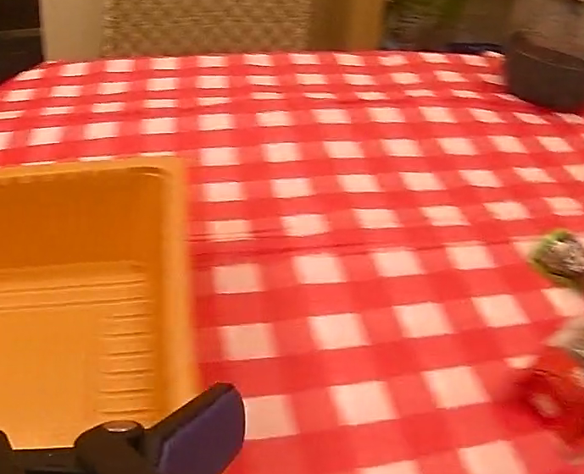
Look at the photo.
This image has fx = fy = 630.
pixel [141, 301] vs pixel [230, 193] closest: pixel [141, 301]
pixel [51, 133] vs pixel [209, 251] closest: pixel [209, 251]
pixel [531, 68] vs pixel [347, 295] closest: pixel [347, 295]
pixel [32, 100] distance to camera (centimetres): 63.4
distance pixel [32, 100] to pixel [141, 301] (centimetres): 35.4
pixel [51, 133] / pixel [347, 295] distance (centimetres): 34.4
